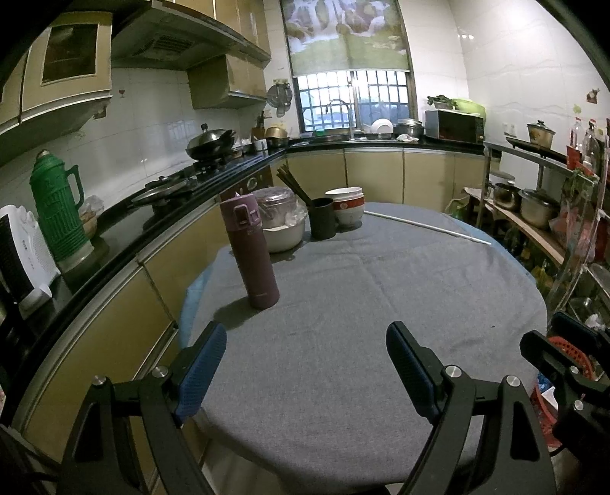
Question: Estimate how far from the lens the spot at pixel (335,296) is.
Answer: ~46.2 centimetres

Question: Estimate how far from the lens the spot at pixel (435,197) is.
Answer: ~151.5 centimetres

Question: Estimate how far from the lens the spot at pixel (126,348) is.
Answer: ~40.1 centimetres

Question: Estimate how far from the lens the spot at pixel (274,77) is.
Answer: ~166.5 centimetres

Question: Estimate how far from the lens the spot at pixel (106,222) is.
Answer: ~76.0 centimetres

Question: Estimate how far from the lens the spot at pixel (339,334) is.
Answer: ~37.8 centimetres

